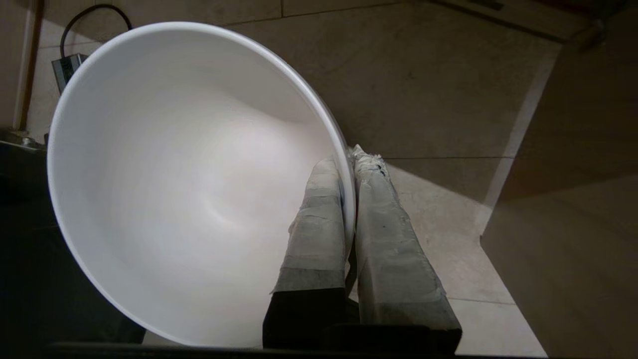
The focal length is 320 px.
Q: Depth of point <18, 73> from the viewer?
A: Its depth is about 37.0 in.
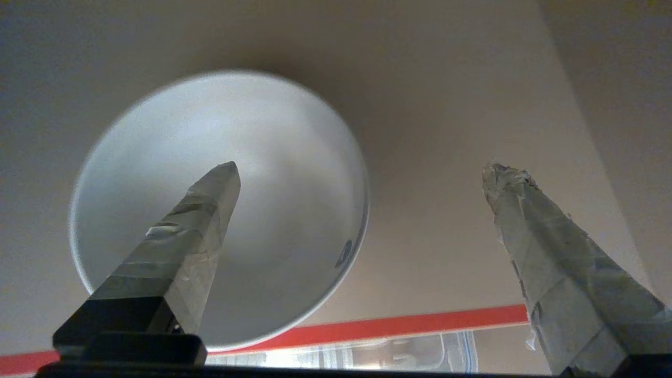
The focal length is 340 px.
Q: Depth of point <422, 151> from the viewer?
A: Its depth is about 8.6 in.
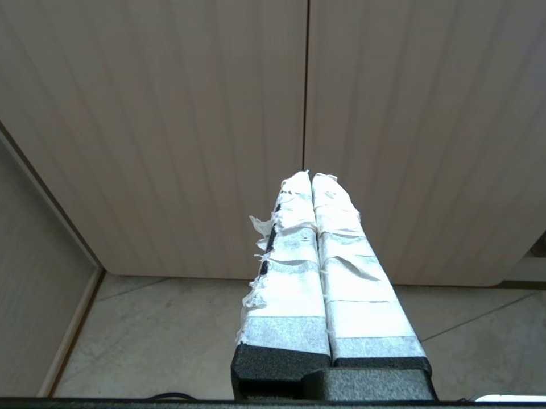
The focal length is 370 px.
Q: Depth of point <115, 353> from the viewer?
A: Its depth is about 29.9 in.
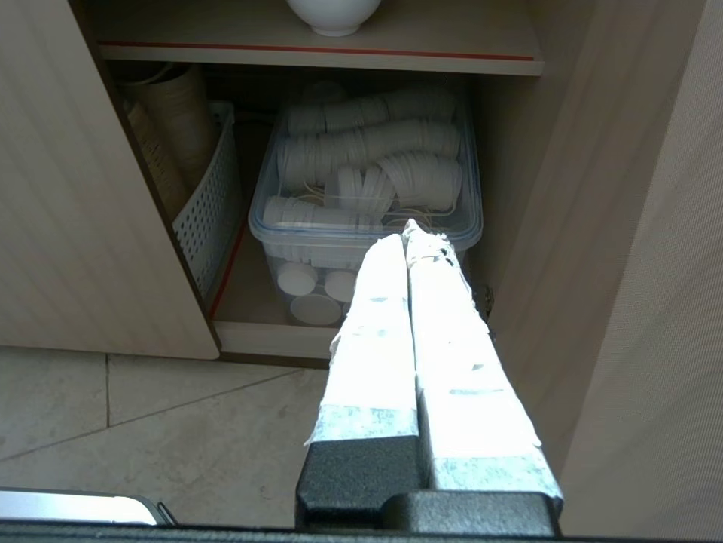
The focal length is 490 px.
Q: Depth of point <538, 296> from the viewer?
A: Its depth is about 18.9 in.
